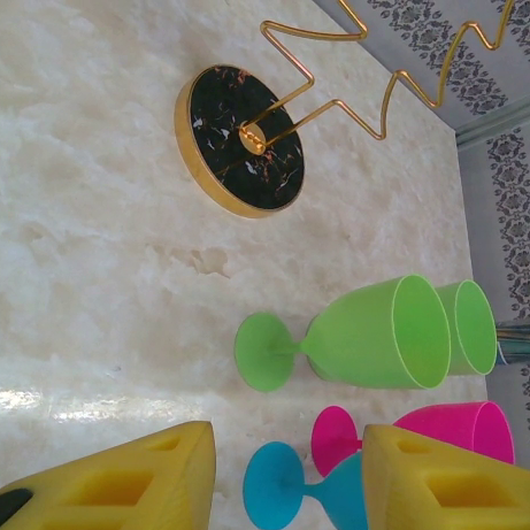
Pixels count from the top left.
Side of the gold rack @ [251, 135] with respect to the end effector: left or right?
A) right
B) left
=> B)
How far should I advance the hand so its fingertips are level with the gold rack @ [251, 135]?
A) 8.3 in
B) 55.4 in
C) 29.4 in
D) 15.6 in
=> D)
